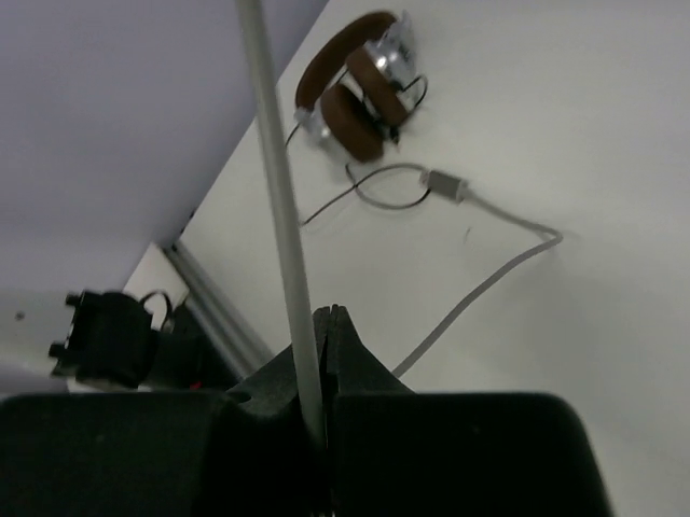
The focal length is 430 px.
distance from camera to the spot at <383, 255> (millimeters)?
374 millimeters

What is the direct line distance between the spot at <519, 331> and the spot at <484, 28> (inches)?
11.5 inches

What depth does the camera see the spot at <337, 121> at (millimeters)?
381 millimeters

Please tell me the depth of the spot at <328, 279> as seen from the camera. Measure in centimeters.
40.8 centimeters

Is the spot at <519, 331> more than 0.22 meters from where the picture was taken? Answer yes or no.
yes

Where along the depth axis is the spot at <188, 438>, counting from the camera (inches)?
1.2 inches

